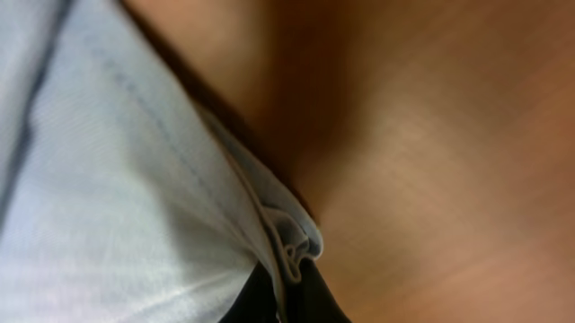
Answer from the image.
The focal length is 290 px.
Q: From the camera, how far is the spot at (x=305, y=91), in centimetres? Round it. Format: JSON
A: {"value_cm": 7}
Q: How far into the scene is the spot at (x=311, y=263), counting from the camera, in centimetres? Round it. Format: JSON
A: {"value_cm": 8}
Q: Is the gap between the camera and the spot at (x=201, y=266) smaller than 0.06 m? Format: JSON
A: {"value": false}
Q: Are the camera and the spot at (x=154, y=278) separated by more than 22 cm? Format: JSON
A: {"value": false}
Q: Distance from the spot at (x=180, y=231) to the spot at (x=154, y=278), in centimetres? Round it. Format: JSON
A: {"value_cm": 3}
